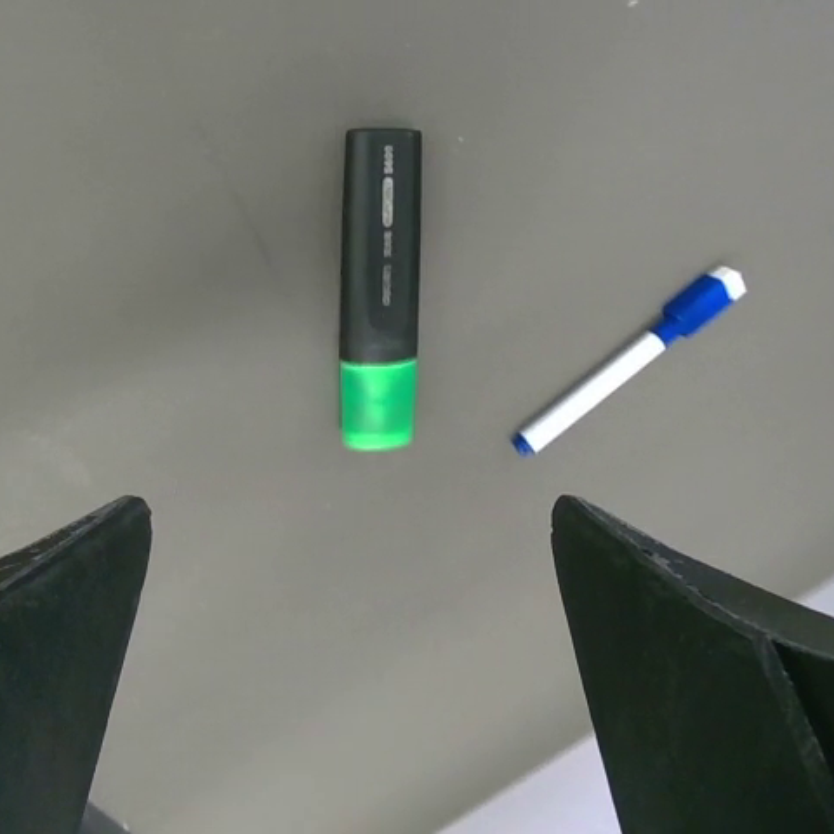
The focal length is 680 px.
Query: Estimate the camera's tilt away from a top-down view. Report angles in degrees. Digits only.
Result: 34
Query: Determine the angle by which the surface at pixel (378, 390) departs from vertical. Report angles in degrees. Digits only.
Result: 82
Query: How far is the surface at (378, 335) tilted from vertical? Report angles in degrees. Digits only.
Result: 84
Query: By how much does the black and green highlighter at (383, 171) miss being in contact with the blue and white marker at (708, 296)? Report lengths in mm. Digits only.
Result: 54
